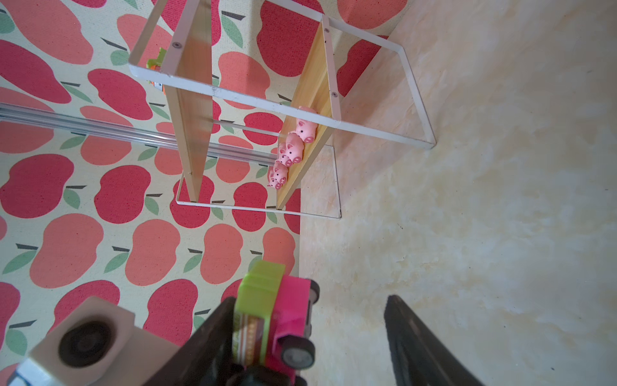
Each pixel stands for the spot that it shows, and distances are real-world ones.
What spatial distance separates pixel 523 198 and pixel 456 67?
181 millimetres

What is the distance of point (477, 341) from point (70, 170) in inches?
41.26

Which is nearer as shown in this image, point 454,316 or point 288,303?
point 288,303

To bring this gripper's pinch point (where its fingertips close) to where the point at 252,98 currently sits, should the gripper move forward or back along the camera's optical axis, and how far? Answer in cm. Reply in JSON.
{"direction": "forward", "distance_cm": 12.3}

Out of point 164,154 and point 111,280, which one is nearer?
point 111,280

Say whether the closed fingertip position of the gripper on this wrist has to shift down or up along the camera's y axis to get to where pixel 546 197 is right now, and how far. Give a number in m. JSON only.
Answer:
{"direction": "up", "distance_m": 0.039}

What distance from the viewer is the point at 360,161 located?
1.586 ft

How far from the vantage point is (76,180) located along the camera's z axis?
668mm

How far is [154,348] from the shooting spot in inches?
5.36

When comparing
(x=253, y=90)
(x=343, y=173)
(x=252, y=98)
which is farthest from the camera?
(x=253, y=90)

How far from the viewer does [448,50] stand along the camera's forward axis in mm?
305

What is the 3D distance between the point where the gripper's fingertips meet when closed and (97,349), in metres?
0.12

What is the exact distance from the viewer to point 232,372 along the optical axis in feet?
0.27

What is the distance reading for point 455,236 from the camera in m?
0.26

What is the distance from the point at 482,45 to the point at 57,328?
1.417 feet

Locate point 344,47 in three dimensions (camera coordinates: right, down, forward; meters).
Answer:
(0.075, -0.291, 0.492)

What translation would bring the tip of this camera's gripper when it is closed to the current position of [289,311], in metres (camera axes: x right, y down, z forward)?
(-0.007, -0.008, -0.017)

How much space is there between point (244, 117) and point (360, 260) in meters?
0.55

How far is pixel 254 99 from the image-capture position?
0.22 m

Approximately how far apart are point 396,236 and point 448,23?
306mm

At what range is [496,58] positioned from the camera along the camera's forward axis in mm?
245

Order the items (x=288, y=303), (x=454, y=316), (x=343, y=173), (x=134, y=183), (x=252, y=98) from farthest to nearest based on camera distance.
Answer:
(x=134, y=183), (x=343, y=173), (x=454, y=316), (x=252, y=98), (x=288, y=303)

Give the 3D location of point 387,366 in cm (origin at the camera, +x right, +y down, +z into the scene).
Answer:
(11.8, 26.9, 33.8)

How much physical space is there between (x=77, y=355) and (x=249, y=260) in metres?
0.70

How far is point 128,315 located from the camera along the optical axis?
0.434 ft

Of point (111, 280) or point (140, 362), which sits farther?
point (111, 280)

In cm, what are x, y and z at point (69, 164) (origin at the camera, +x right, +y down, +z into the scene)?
(-76.1, -5.5, 67.5)
